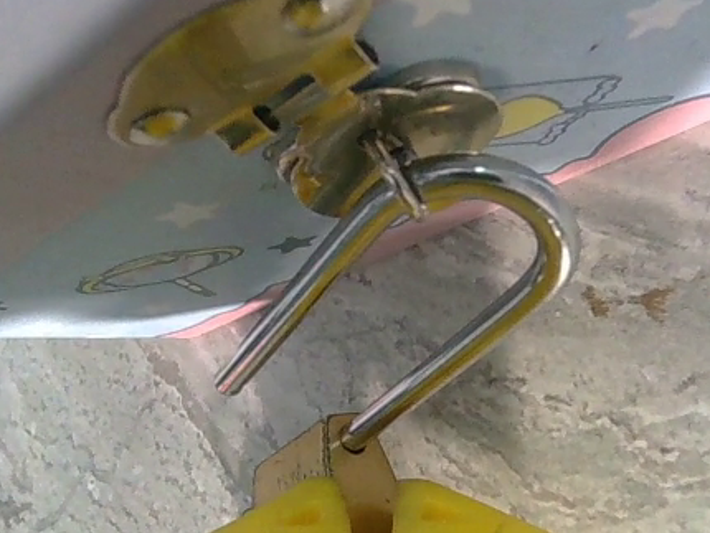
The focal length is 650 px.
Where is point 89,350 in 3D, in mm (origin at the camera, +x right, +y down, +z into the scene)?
(-64, 20, 156)

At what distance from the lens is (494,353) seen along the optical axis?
3.94 inches

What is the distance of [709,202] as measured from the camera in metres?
0.09

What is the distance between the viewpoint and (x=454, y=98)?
0.06 meters

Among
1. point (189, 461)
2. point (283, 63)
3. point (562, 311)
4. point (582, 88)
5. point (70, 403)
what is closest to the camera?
point (283, 63)

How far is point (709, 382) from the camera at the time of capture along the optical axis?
8.4cm

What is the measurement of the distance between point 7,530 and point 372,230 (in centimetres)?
15.6

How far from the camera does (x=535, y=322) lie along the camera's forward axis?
97 millimetres

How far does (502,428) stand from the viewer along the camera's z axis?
98 millimetres

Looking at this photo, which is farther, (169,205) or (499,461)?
(499,461)

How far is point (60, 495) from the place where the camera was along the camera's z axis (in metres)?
0.16

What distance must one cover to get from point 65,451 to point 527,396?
11.8cm

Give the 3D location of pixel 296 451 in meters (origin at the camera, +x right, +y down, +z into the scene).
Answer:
(-0.010, 0.030, 0.106)

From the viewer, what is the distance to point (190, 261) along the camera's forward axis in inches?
3.55

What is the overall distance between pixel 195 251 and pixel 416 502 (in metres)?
0.04

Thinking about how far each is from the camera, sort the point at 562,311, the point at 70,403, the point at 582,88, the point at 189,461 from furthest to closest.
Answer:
the point at 70,403
the point at 189,461
the point at 562,311
the point at 582,88

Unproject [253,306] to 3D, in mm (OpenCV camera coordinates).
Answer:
(-19, 8, 123)

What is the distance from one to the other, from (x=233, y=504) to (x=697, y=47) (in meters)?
0.11

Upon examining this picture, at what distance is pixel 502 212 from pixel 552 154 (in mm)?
18

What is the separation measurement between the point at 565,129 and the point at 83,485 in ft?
0.45

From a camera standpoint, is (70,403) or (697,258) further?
(70,403)

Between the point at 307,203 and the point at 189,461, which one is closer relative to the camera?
the point at 307,203

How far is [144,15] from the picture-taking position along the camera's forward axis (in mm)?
40
